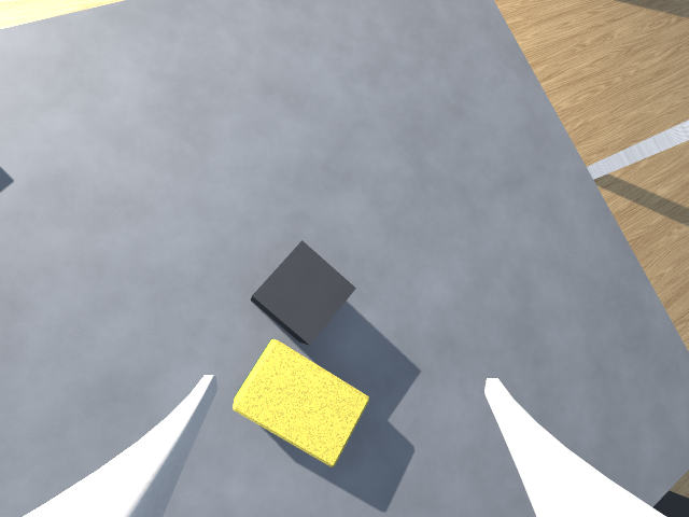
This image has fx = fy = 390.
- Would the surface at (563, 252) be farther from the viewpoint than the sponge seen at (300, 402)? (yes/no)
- Yes.
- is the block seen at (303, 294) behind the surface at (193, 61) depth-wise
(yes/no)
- No.
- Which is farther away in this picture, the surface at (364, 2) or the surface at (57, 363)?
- The surface at (364, 2).
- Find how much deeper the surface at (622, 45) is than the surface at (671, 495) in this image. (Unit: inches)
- 41.9 in.
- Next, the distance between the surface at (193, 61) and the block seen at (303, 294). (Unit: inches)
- 9.4 in.
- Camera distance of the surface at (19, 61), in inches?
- 12.2 in.
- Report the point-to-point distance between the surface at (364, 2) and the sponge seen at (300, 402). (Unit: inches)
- 15.6 in.
